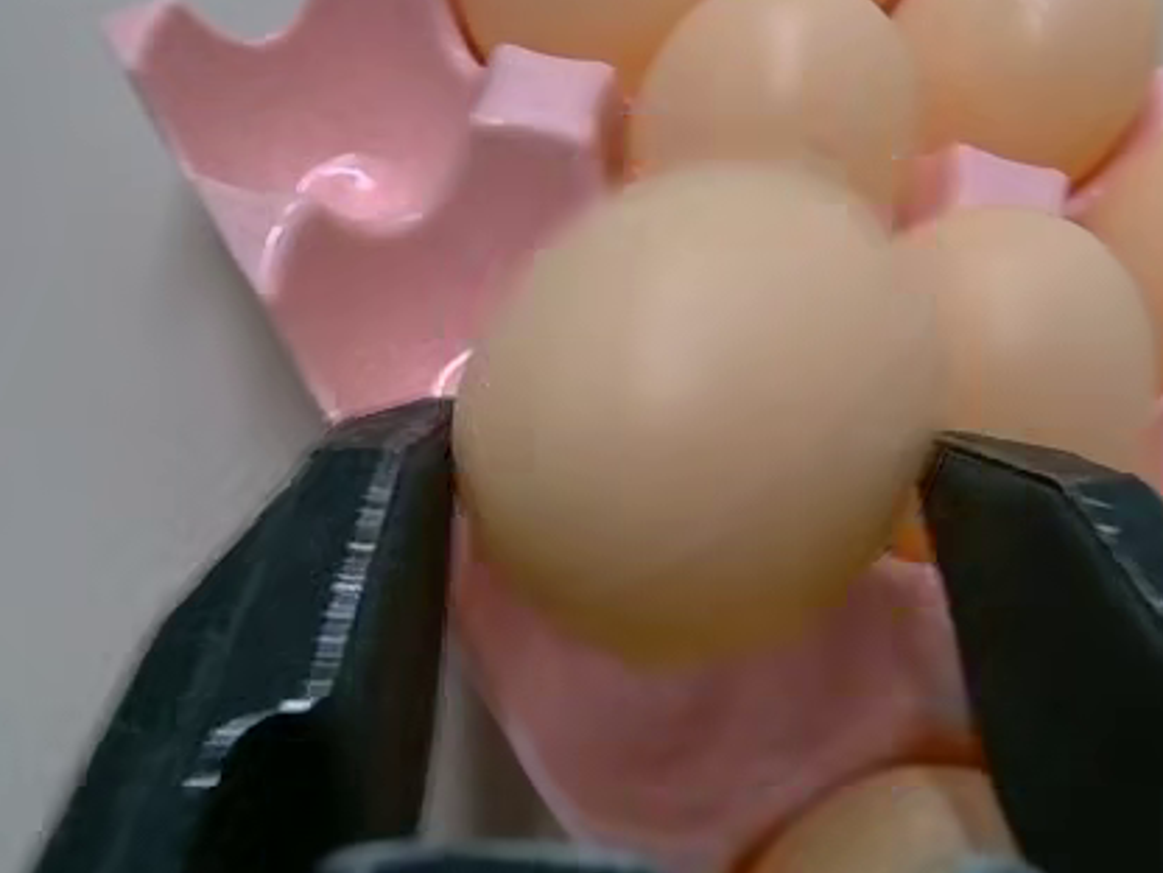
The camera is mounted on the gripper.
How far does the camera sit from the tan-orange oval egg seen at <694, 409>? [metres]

From where the picture was taken, the tan-orange oval egg seen at <694, 409> is about 0.084 metres away.

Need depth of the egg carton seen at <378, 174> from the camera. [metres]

The range from the camera to the egg carton seen at <378, 174> is 0.174 metres.

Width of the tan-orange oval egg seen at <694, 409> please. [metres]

To grasp the tan-orange oval egg seen at <694, 409>, the gripper must open about 0.038 metres.

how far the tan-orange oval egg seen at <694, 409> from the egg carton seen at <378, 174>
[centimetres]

The Euclidean distance from the tan-orange oval egg seen at <694, 409> to the egg carton seen at <378, 174> measures 10.5 centimetres.

